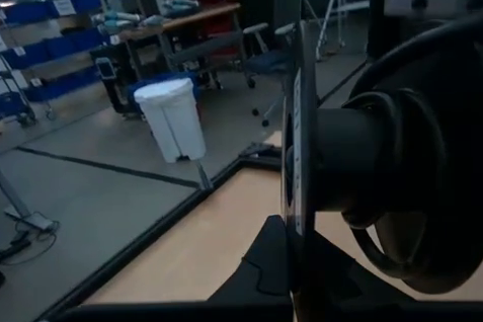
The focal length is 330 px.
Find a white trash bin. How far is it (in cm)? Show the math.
Location: (164, 97)
Opposite edges: (150, 126), (197, 116)
Span in pixels = sqrt((197 - 150)^2 + (126 - 116)^2) = 48 px
True span: about 38.2 cm
Distance from the camera = focal length * true span / span in pixels = 330 * 38.2 / 48 = 262.6 cm
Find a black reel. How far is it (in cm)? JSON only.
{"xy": [396, 158], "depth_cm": 9.7}
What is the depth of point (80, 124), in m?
4.364
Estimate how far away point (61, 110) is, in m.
4.705
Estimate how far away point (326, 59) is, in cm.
448.9
